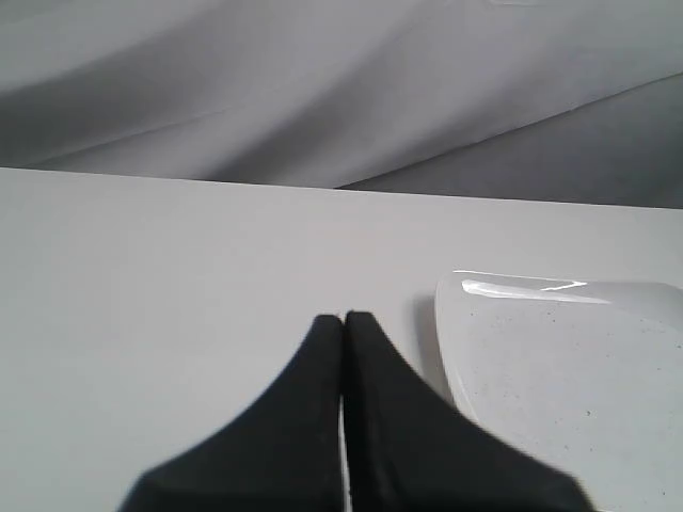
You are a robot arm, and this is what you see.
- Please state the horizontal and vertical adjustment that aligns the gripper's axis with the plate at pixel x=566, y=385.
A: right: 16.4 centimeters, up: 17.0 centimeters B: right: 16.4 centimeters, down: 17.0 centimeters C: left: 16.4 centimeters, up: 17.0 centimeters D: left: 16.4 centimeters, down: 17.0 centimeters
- B
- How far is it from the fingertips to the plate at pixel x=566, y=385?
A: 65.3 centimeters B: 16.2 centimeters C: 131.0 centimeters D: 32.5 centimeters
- D
